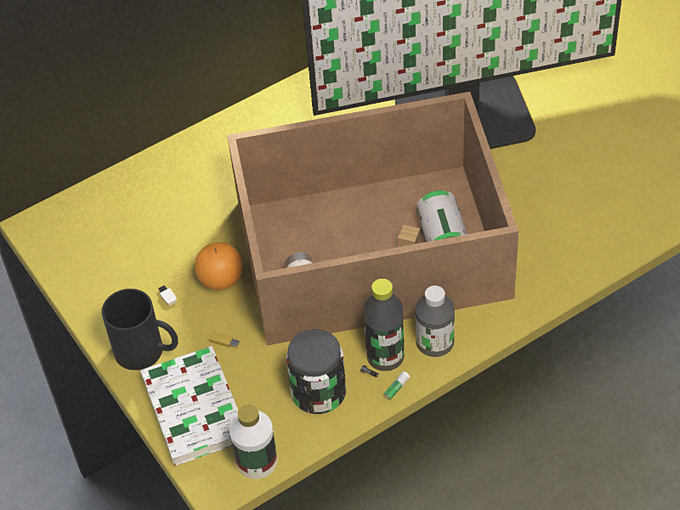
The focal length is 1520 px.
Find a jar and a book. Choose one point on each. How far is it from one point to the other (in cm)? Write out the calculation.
Jar: at (316, 371), depth ≈ 221.8 cm
Book: at (191, 405), depth ≈ 230.3 cm
Difference in the image plane ≈ 19.8 cm
Depth difference = 230.3 - 221.8 = 8.5 cm
Distance = sqrt(difference in the image plane^2 + depth difference^2) = sqrt(19.8^2 + 8.5^2) = 21.5 cm
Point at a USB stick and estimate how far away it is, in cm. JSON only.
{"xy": [167, 295], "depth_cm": 245.0}
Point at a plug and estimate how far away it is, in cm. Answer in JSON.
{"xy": [223, 340], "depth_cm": 238.8}
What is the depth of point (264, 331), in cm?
236.1
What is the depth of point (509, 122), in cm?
264.3
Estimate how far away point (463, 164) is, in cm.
258.7
